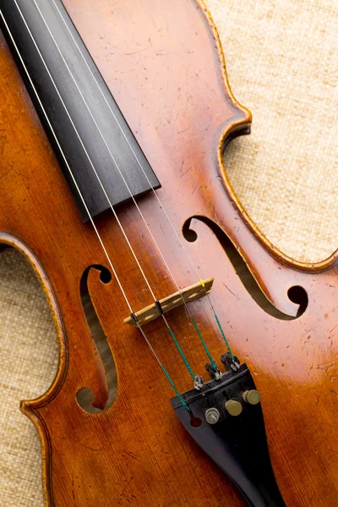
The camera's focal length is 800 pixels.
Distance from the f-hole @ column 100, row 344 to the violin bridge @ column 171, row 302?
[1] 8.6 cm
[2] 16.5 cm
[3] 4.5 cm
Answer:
[3] 4.5 cm
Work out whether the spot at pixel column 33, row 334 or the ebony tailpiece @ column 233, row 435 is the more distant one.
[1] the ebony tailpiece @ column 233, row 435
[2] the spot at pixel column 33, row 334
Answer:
[2] the spot at pixel column 33, row 334
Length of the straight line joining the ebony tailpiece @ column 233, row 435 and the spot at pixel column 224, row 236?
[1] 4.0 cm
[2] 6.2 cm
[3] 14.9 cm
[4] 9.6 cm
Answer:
[4] 9.6 cm
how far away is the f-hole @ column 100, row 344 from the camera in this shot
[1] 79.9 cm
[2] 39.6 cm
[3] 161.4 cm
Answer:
[2] 39.6 cm
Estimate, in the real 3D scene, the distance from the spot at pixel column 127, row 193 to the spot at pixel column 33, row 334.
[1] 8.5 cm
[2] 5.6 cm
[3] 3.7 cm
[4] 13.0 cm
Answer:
[4] 13.0 cm
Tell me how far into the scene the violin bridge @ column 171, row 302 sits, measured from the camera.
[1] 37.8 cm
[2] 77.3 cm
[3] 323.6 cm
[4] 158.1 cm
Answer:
[1] 37.8 cm
